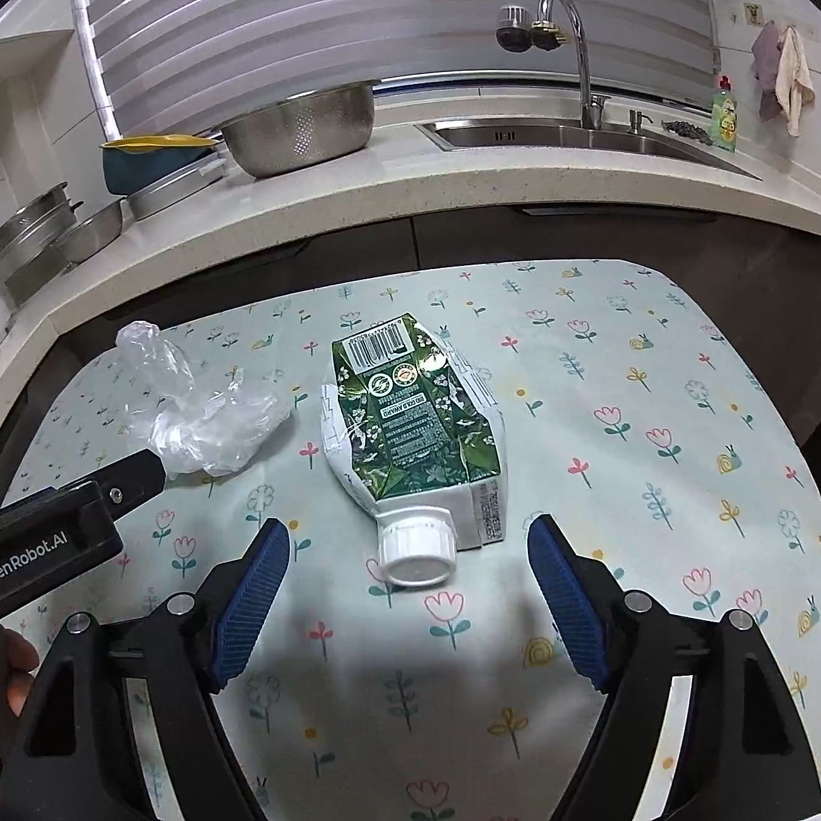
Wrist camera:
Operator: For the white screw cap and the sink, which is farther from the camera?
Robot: sink
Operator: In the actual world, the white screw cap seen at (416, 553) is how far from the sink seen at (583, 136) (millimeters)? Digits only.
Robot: 928
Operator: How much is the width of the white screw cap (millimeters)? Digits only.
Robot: 27
